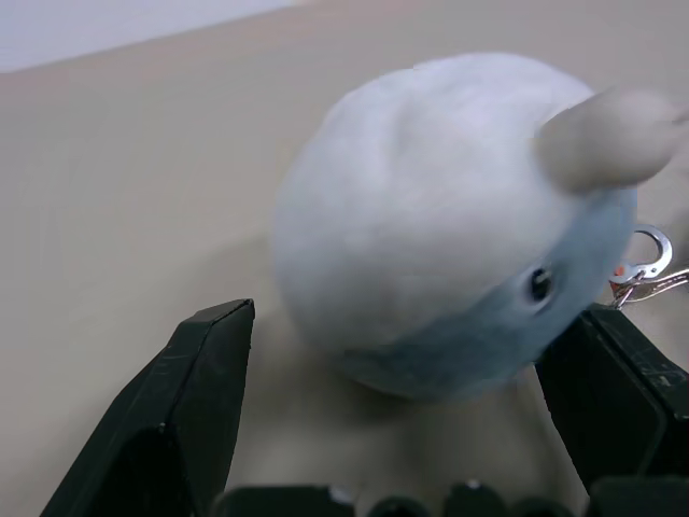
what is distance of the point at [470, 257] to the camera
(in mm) 62 mm.
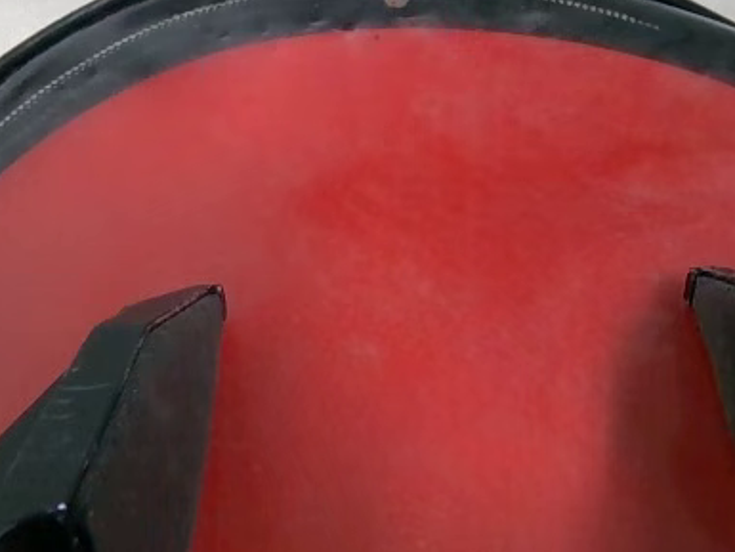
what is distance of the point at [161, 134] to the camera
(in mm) 128 mm.
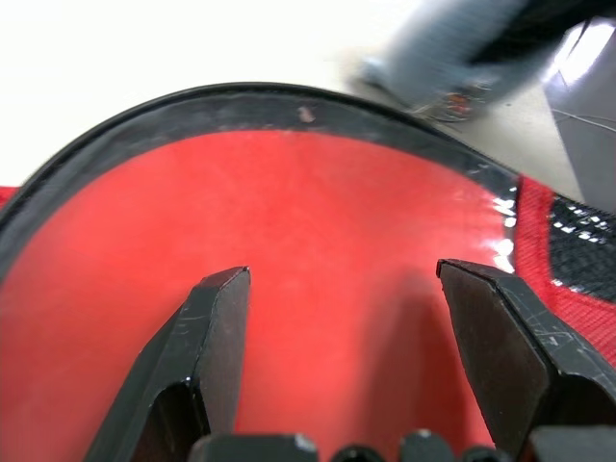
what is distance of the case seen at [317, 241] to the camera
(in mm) 126 mm.
